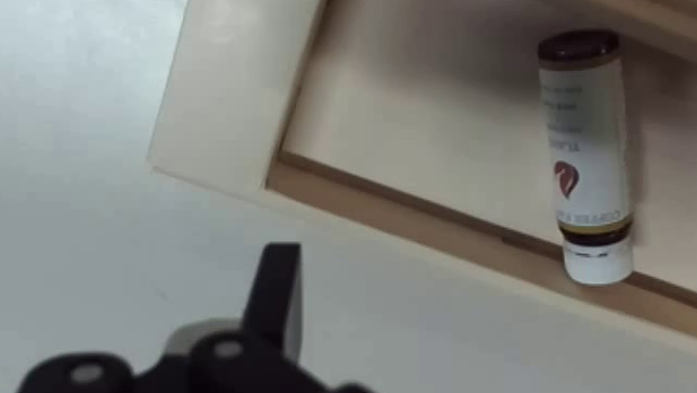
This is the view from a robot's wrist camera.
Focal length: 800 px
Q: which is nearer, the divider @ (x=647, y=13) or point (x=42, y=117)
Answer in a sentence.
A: Measured from the camera, the closer of the divider @ (x=647, y=13) and point (x=42, y=117) is the divider @ (x=647, y=13).
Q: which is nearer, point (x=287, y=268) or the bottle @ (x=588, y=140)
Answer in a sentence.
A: Measured from the camera, the closer of point (x=287, y=268) and the bottle @ (x=588, y=140) is point (x=287, y=268).
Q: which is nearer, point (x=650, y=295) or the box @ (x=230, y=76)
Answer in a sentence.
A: Measured from the camera, the closer of point (x=650, y=295) and the box @ (x=230, y=76) is the box @ (x=230, y=76).
